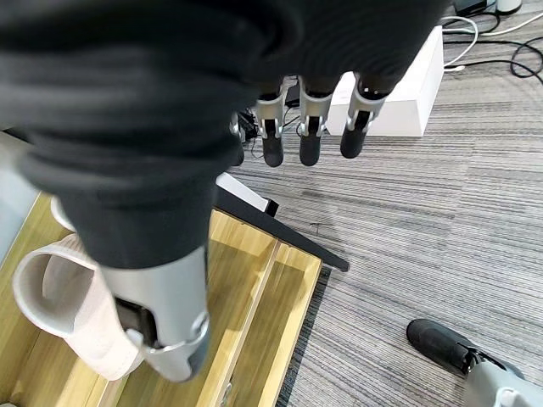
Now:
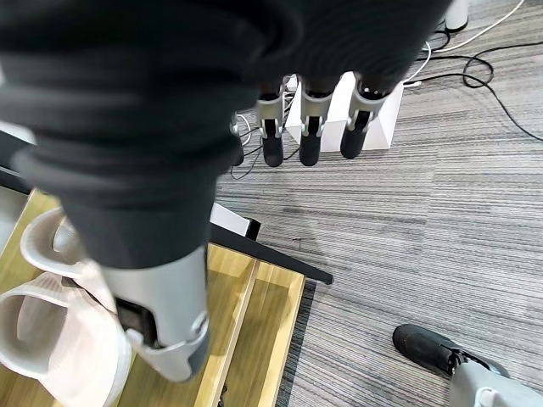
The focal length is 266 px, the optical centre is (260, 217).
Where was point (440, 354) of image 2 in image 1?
[456, 352]
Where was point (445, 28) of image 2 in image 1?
[495, 10]
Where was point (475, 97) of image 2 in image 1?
[522, 87]
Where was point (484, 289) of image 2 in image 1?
[508, 291]
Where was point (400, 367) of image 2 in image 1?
[412, 360]
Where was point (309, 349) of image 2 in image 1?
[319, 333]
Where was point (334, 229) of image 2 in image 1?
[354, 216]
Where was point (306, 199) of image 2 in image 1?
[328, 184]
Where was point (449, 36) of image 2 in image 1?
[499, 18]
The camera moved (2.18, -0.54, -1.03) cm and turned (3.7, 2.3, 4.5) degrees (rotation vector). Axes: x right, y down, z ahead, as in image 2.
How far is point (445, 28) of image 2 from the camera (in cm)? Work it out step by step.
Match in image 1: (495, 10)
Lens distortion: small
With the camera's turn undone = (495, 10) rotated by (-3.7, -2.3, -4.5) degrees = (452, 26)
Parallax in x = 452 - 445 = 7 px, too small to triangulate
Estimated depth: about 74.6 cm
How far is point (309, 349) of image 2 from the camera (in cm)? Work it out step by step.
Match in image 1: (319, 333)
Lens distortion: small
With the camera's turn undone = (319, 333) rotated by (-3.7, -2.3, -4.5) degrees = (319, 348)
Parallax in x = 319 - 309 = 10 px
Pixels from centre = 319 - 260 = 59 px
Depth = (focal length * move right - pixels from centre * move ahead) / parallax = (266 * 2.18 - 59 * (-1.03)) / 10 = (579.88 - (-60.77)) / 10 = 640.65 / 10 = 64.1 cm
